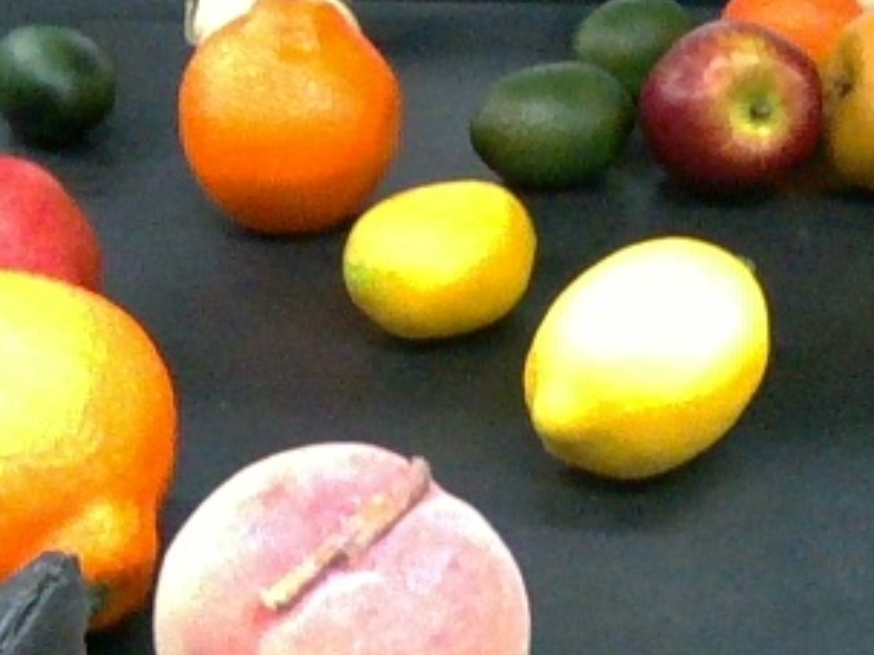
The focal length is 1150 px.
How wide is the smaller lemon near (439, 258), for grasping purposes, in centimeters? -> 8cm, roughly.
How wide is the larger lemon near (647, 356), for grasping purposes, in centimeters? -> 9cm, roughly.
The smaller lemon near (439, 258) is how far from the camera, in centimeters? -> Close to 43cm.
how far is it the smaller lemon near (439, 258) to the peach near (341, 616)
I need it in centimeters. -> ~21cm
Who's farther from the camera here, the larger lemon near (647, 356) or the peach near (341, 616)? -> Farther: the larger lemon
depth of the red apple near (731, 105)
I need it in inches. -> Maybe 21in.
